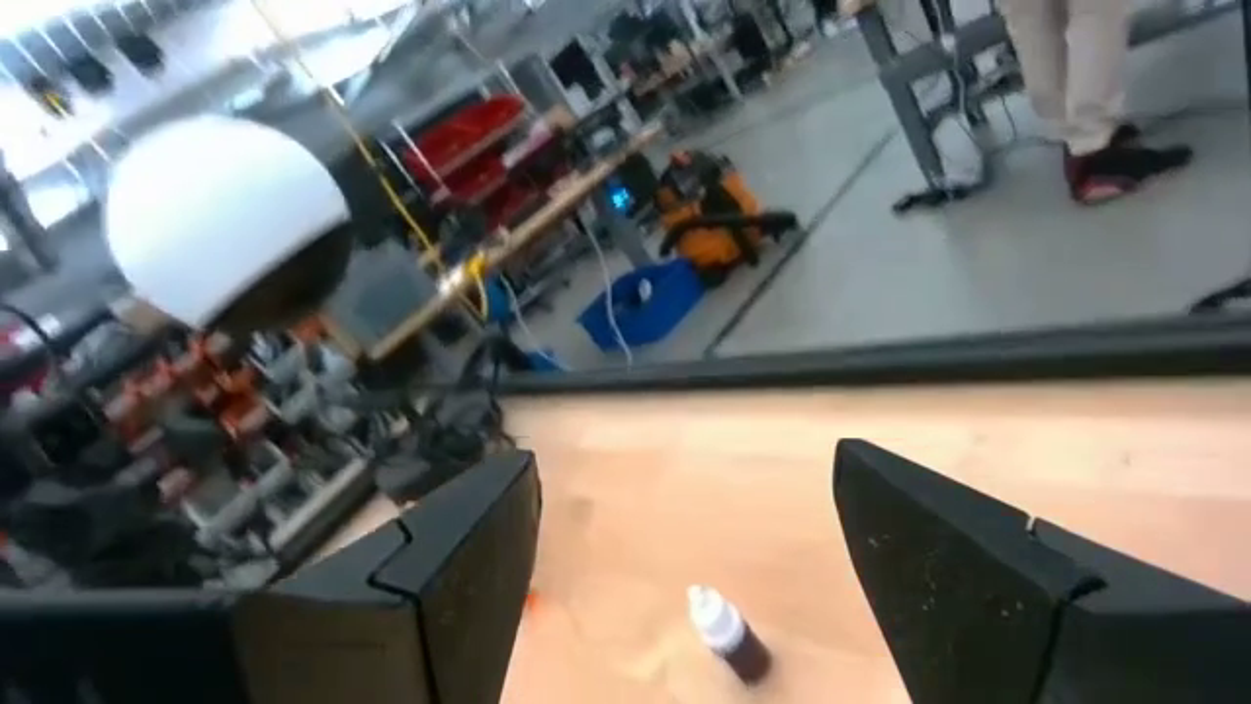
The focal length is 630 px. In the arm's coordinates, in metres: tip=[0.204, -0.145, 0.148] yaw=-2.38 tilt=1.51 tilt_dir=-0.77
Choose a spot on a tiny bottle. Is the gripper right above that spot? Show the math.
Tiny bottle: at (728, 634)
Spot straight below the gripper: below the picture
Offset right in the picture ≈ -0.051 m
Offset up in the picture ≈ 0.089 m
Picture right, in the arm's axes = (cos(yaw), sin(yaw)) = (cos(-2.38), sin(-2.38)) = (-0.724, -0.690)
Picture up, in the arm's axes = (-sin(yaw), cos(yaw)) = (0.690, -0.724)
Move = offset right × picture right + offset up × picture up = -0.051 × (-0.724, -0.690) + 0.089 × (0.690, -0.724) = (0.098, -0.029) m
Target = tip + move = (0.204, -0.145) + (0.098, -0.029) = (0.302, -0.174) m
Length of the move = √(0.098² + (-0.029)²) = 0.102 m
Lined up (within 0.02 m)? 0.102 ≥ 0.02, so no
